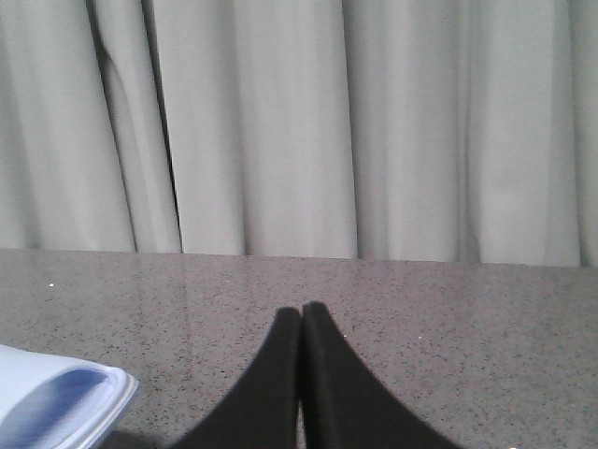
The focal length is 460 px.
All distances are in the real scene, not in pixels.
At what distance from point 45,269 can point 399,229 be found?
0.49 m

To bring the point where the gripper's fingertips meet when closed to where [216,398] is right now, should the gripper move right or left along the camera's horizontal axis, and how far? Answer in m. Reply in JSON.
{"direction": "left", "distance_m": 0.070}

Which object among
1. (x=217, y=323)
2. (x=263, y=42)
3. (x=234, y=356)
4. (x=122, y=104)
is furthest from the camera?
(x=122, y=104)

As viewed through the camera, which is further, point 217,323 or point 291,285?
point 291,285

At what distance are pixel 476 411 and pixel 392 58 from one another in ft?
1.35

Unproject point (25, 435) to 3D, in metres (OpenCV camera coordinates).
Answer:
(-0.144, 0.114, 0.238)

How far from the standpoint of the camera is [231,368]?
1.345 ft

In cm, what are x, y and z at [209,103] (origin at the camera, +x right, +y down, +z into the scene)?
(-12.5, -15.0, 61.7)

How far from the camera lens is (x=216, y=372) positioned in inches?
15.93

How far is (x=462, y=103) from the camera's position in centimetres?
58.7

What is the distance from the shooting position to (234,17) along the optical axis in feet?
2.00

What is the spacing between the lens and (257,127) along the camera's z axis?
0.64 meters

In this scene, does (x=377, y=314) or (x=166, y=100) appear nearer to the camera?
(x=377, y=314)

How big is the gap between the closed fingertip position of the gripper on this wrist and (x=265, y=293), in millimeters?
439

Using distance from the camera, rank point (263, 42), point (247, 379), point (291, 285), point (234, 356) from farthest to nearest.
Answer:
point (263, 42) > point (291, 285) > point (234, 356) > point (247, 379)

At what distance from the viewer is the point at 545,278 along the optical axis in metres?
0.57

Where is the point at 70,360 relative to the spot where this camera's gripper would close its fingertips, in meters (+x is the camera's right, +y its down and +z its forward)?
(-0.141, 0.056, 0.162)

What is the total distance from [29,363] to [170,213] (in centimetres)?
41.5

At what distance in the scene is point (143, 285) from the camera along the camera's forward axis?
583mm

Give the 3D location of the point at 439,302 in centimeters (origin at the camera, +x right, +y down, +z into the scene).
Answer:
(15.4, 9.8, 51.6)

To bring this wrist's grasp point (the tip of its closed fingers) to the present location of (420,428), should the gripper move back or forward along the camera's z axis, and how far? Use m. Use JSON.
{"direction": "back", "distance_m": 0.053}

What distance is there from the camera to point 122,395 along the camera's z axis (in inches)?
9.64

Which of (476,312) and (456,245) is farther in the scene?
(456,245)

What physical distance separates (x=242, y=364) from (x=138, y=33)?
1.492 feet

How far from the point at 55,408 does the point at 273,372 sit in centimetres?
23.7

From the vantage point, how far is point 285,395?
75 mm

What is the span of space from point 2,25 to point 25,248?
1.087 feet
